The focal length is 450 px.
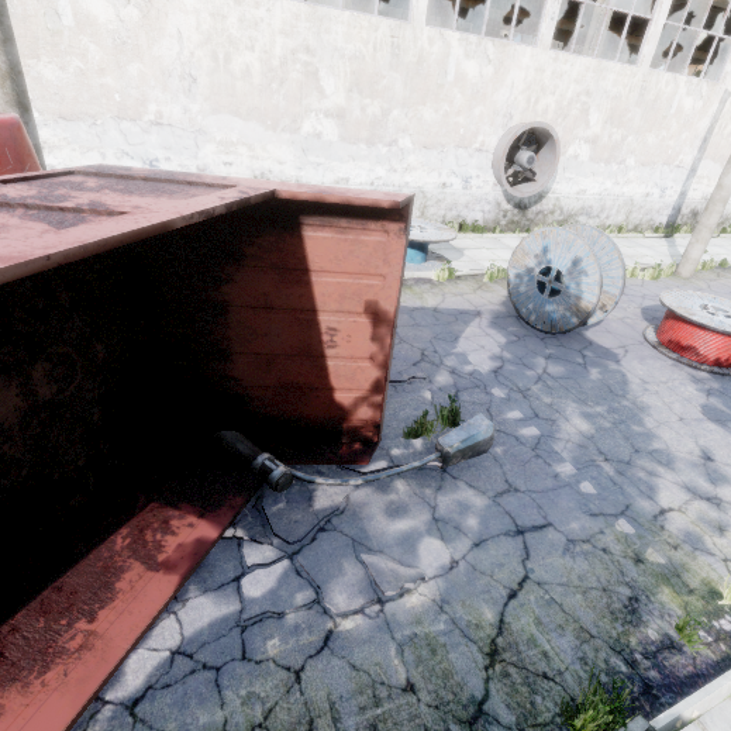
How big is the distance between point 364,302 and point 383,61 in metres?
10.1

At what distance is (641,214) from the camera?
17.3 meters

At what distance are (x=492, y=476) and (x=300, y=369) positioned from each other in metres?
2.69

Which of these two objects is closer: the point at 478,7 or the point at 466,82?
the point at 466,82

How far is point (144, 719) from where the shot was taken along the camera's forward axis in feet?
10.9

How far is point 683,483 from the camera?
5679 millimetres

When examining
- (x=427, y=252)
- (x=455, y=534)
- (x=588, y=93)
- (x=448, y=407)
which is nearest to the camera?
(x=455, y=534)

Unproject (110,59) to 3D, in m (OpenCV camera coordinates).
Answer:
(-5.52, -6.66, 9.98)

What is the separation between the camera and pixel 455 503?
5.14 metres

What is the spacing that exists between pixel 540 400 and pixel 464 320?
2769mm

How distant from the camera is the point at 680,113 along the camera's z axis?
15324 mm

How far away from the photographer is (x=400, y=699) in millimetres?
3494

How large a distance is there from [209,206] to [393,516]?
3551 mm

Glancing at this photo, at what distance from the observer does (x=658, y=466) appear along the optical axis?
19.4 ft

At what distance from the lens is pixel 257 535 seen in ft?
15.0

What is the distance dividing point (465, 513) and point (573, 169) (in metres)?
14.6

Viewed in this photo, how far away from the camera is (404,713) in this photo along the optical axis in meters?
3.42

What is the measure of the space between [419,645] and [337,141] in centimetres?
1206

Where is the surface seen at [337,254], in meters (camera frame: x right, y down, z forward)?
(-0.26, -1.08, 4.34)

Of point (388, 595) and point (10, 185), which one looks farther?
point (388, 595)

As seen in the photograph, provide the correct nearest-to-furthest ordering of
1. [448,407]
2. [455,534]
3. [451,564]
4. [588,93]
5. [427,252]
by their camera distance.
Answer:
[451,564], [455,534], [448,407], [427,252], [588,93]

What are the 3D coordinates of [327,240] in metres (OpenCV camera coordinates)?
(-0.35, -1.19, 4.26)

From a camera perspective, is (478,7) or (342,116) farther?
(478,7)
